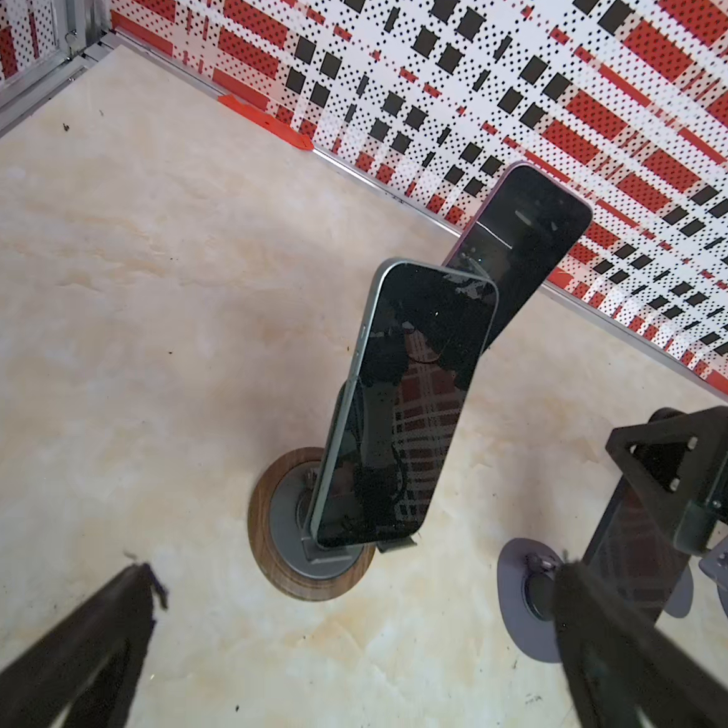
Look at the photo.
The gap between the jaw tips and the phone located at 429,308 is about 12.9 cm.
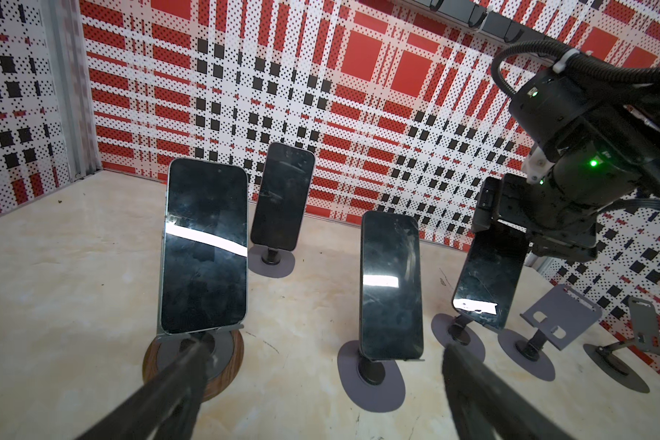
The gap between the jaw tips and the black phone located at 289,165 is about 30.0 cm.
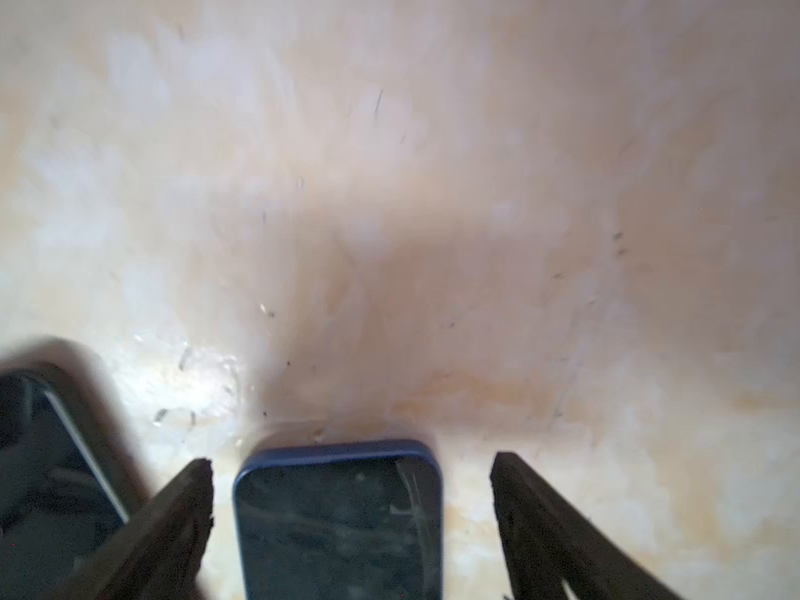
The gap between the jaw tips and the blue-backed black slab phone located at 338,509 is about 3.3 cm.
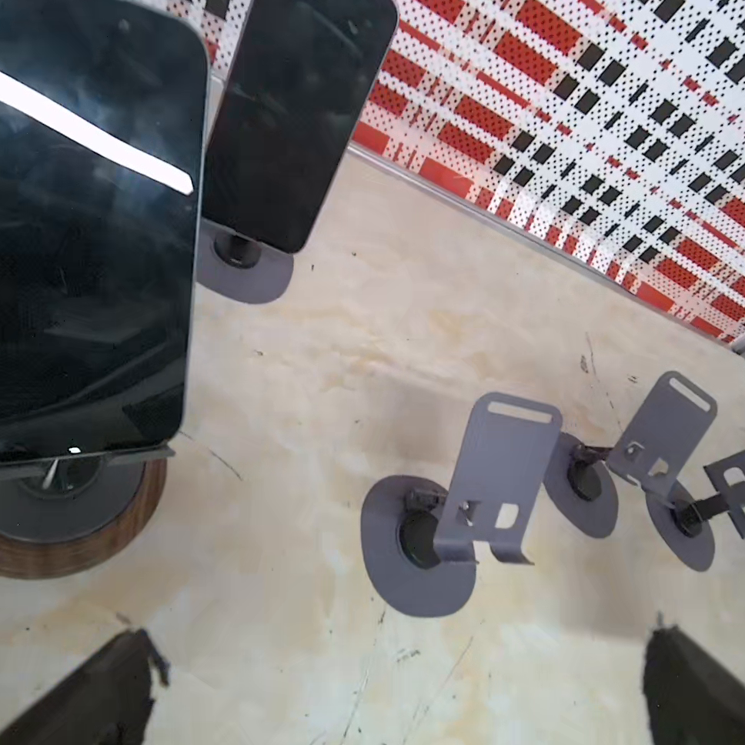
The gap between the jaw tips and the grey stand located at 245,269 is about 31.8 cm.
